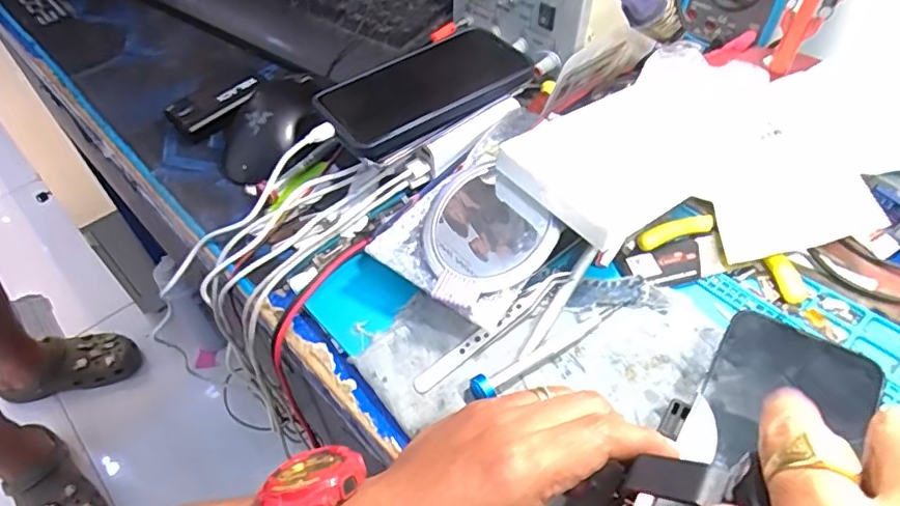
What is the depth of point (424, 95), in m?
0.43
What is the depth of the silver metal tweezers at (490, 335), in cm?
35.0
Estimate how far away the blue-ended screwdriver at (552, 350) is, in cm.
34.4
